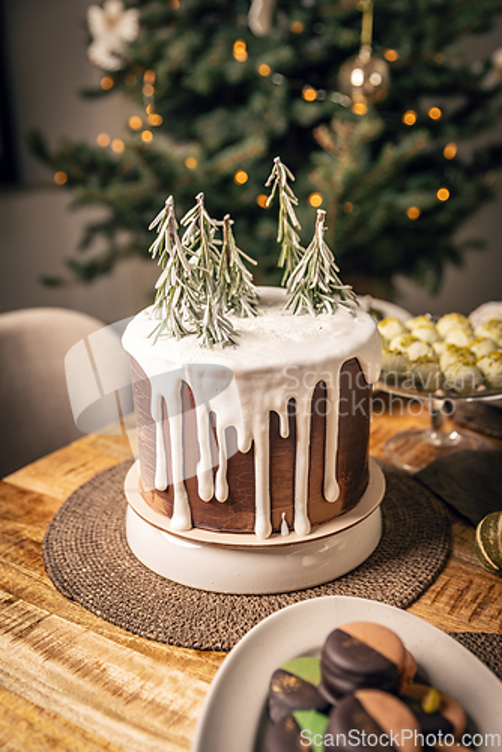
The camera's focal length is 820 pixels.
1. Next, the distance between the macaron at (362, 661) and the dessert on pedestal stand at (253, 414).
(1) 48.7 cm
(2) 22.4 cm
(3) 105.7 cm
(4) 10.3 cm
2
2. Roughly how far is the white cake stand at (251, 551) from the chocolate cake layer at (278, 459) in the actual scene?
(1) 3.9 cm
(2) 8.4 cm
2
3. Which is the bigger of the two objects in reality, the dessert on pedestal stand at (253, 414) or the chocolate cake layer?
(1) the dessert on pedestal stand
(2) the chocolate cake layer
1
